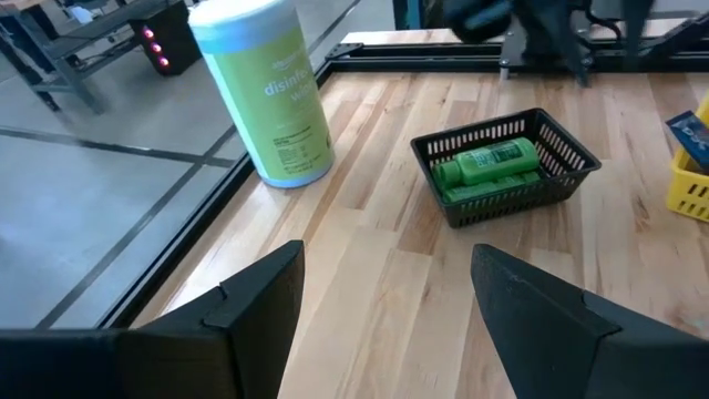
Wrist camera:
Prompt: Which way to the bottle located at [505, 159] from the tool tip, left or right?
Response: For the bottle located at [505, 159], it's right.

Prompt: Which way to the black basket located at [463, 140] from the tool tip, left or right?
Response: For the black basket located at [463, 140], it's right.

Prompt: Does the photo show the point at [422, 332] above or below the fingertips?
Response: In the photo, the point at [422, 332] is below the fingertips.

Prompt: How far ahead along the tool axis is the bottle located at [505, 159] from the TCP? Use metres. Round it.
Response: Estimated 0.26m.

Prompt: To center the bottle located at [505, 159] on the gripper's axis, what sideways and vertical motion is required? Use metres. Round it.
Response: Shift 0.14m to the right and 0.03m down.

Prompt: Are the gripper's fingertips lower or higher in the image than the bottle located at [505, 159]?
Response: In the image, the gripper's fingertips appear lower than the bottle located at [505, 159].

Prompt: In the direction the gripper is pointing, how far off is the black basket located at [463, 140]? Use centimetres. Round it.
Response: Something like 32cm.

